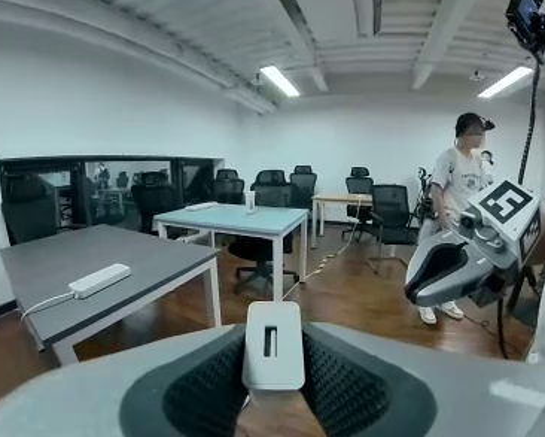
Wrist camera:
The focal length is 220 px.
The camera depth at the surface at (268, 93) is 13ft.
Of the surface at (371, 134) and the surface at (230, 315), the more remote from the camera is the surface at (371, 134).
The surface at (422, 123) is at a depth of 10ft.
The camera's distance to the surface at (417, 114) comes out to 10ft.
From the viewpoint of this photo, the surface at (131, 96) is 7ft away.
